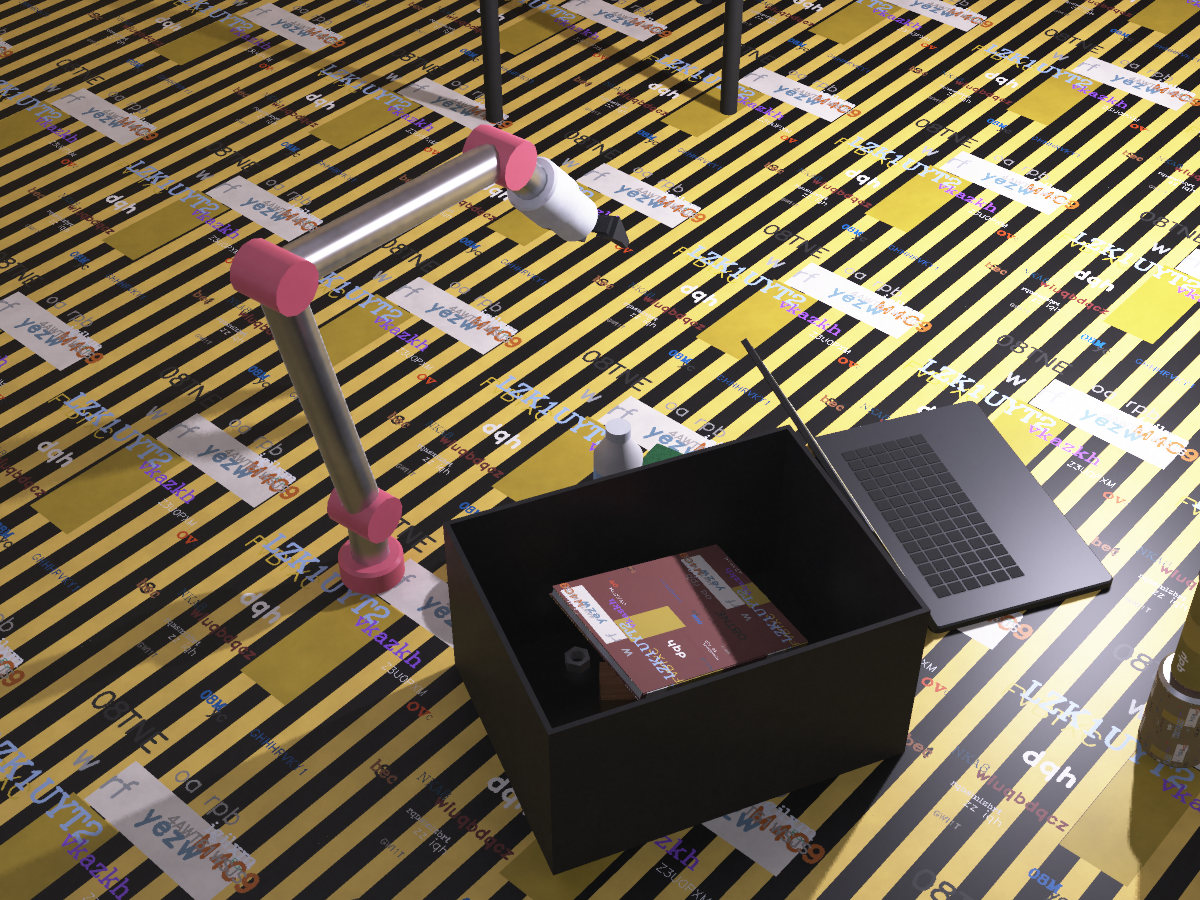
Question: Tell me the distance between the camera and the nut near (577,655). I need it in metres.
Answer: 1.9 m.

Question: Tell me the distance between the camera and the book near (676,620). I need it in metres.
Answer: 1.8 m.

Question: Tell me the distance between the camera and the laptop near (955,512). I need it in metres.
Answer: 2.1 m.

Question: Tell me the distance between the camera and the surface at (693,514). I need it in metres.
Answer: 1.9 m.

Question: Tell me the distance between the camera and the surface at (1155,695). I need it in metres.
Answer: 1.8 m.

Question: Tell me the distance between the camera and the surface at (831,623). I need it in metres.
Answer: 1.9 m.

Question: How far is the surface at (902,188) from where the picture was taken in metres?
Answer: 2.6 m.

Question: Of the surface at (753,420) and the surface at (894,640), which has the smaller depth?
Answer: The surface at (894,640).

